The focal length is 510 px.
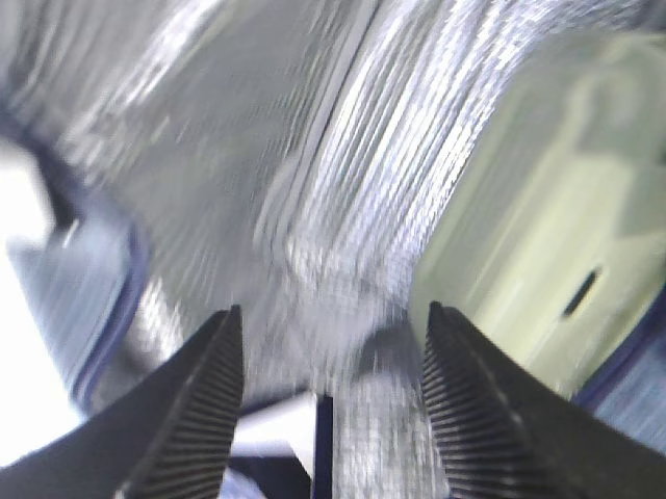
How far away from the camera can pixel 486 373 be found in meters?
0.086

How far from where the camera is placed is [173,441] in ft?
0.236

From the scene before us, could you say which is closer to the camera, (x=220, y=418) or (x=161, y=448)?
(x=161, y=448)

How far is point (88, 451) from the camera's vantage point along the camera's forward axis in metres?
0.065

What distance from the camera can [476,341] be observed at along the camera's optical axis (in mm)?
97

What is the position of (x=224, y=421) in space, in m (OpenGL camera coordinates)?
(-0.022, -0.038, -0.102)

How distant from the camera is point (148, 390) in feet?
0.273

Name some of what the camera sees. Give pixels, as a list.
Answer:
- lunch box [552,224]

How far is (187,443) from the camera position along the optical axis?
0.260 ft

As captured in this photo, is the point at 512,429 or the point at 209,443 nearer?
the point at 512,429

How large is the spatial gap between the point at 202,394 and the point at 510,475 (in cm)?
5.0

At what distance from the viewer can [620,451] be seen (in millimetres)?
64

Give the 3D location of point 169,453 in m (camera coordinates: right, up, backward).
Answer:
(-0.023, -0.030, -0.070)

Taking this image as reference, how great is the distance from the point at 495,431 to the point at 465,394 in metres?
0.015

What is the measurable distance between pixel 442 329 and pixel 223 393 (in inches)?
1.79

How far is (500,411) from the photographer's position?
2.98 inches
